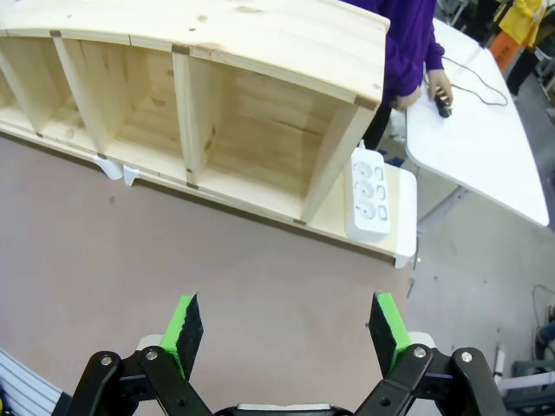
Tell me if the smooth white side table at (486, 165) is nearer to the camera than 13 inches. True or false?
false

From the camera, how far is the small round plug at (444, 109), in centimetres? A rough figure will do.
84 centimetres, roughly.

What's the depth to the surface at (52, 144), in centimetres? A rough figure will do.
Close to 51 centimetres.

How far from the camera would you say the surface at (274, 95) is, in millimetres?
It's about 523 millimetres away.

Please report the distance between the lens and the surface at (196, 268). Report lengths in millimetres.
I'd estimate 511 millimetres.

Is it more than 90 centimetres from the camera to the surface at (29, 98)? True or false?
false

